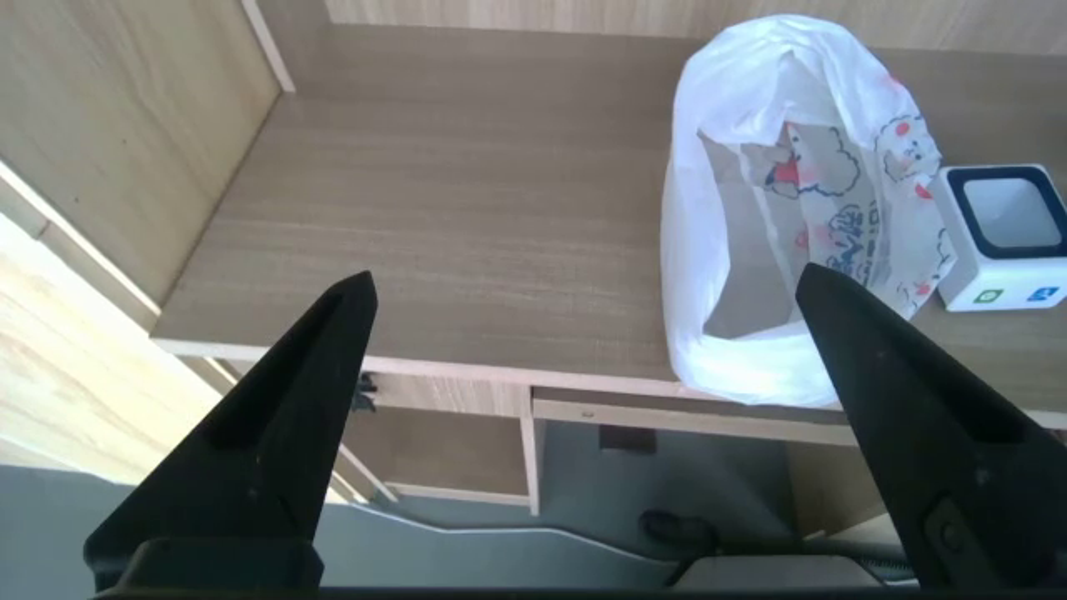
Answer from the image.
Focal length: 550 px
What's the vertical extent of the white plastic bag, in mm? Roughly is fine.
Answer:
132 mm
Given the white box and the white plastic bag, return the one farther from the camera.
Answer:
the white plastic bag
